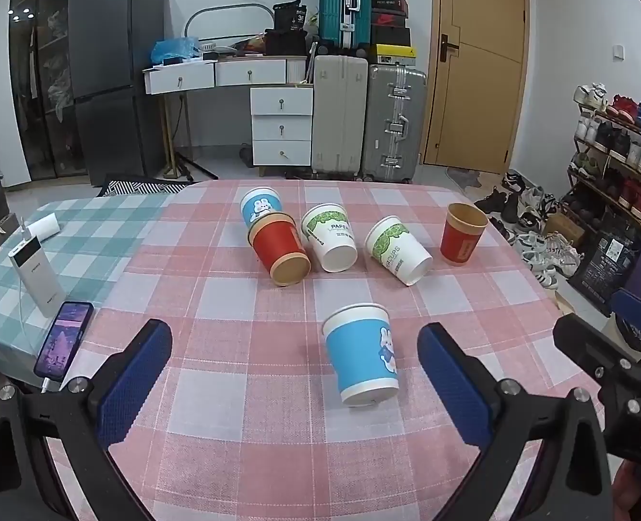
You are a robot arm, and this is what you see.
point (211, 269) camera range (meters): 0.41
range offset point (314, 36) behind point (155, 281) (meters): 0.98
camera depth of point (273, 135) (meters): 1.60
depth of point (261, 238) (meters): 0.40
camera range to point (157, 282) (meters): 0.38
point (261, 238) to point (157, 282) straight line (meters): 0.17
